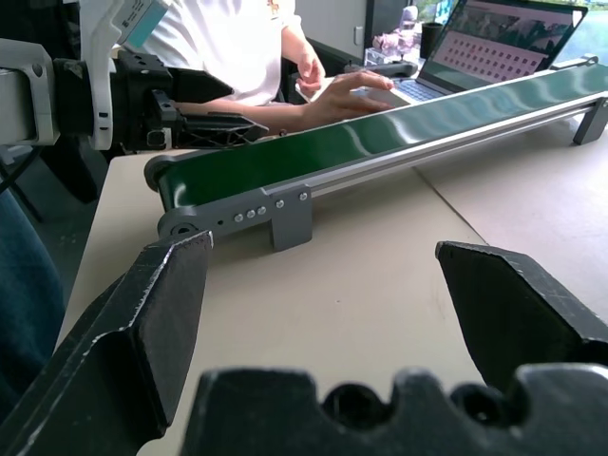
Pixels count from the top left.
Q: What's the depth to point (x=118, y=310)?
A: 2.4 inches
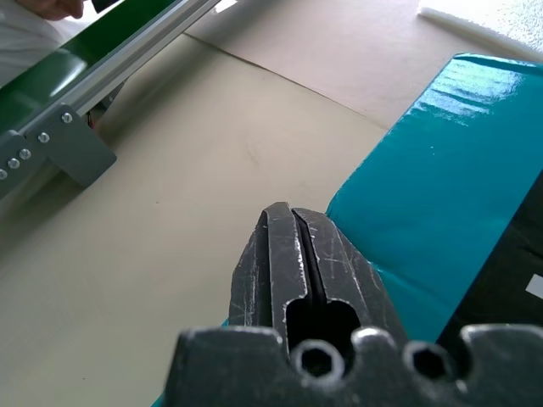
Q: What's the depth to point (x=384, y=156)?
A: 4.4 inches
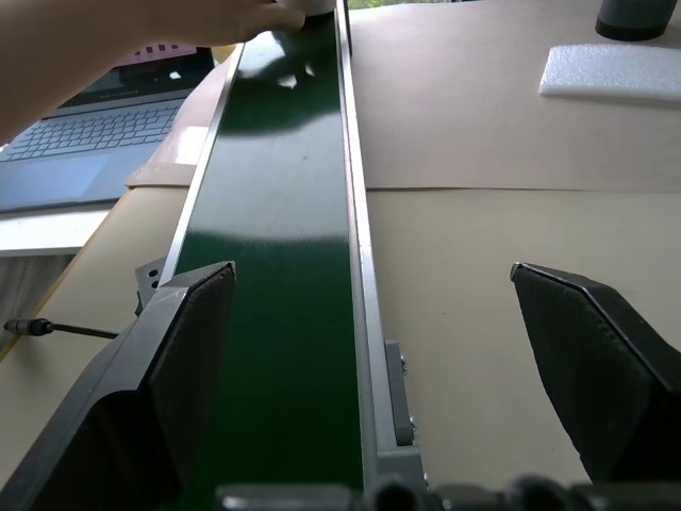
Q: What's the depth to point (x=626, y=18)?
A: 15.7 inches
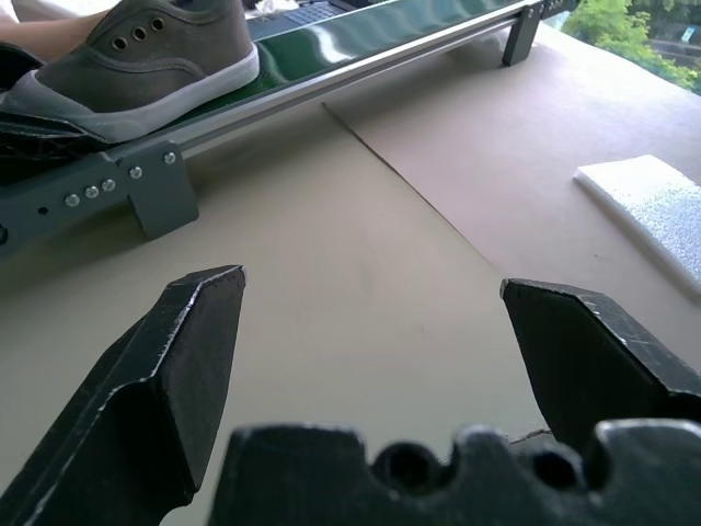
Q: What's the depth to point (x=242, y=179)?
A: 14.1 inches
